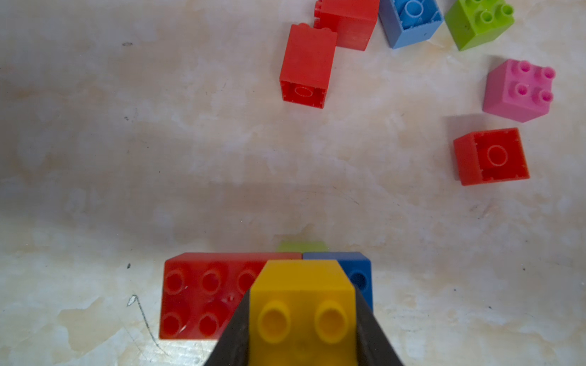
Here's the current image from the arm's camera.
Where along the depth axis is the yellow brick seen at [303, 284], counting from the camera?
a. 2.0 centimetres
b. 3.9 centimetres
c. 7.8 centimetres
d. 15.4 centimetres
c
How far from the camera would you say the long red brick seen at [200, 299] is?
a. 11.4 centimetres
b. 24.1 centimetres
a
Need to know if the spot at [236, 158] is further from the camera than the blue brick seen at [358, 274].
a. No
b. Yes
b
